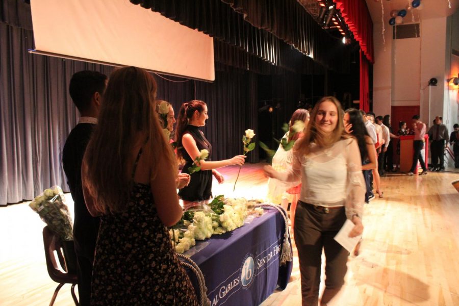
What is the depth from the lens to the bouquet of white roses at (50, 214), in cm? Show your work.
Edge pixels: (35, 197), (73, 239)
True size across the line of sight ≈ 31.9 cm
Size in the image = √((73 - 35)² + (239 - 197)²) = 57 px
Focal length ≈ 350 px
Distance = focal length · true size / size in the image = 350 · 31.9 / 57 = 195.9 cm
